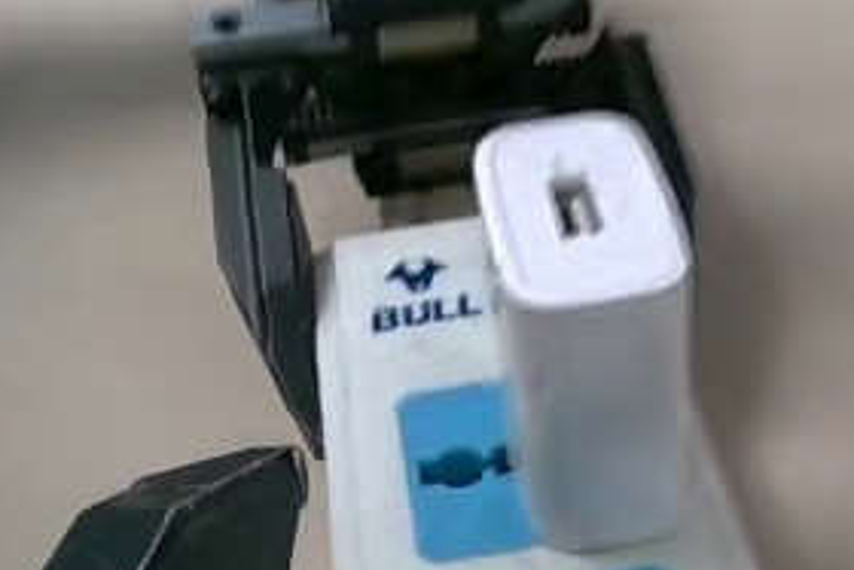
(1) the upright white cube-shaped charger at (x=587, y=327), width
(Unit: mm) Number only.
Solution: 25
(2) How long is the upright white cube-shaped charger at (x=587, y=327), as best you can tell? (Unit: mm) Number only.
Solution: 63
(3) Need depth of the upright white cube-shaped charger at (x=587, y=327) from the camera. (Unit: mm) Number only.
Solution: 155
